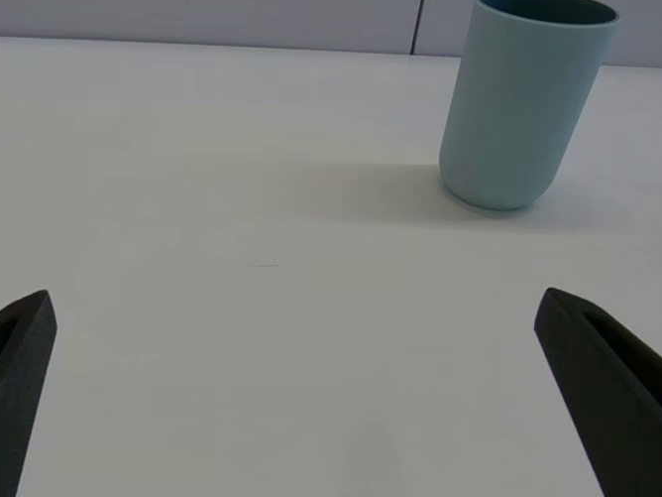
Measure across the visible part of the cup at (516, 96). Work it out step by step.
Actual size ~ 6.6 cm
Edges: (457, 77), (578, 117)
Size in pixels = sqrt((578 - 457)**2 + (117 - 77)**2) = 127 px
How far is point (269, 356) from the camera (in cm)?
26.9
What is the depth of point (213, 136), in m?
0.428
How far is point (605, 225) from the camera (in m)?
0.363
